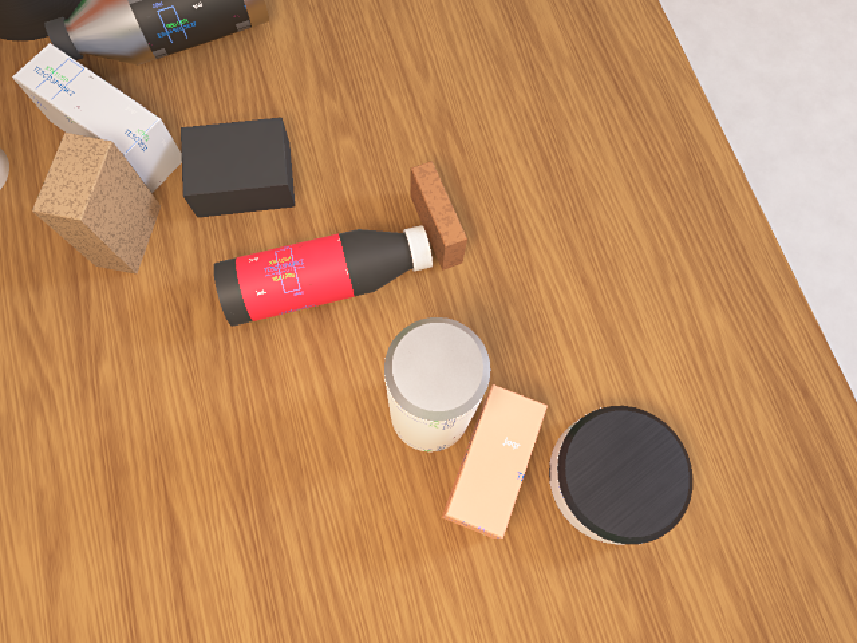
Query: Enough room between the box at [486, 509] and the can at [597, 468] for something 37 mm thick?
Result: no
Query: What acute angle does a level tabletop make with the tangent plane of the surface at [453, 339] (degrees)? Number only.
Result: 0
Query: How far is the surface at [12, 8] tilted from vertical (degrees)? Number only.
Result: 0
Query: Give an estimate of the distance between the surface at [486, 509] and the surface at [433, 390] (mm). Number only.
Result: 104
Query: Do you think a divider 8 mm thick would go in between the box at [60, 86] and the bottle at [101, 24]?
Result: no
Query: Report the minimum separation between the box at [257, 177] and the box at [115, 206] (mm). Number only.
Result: 26
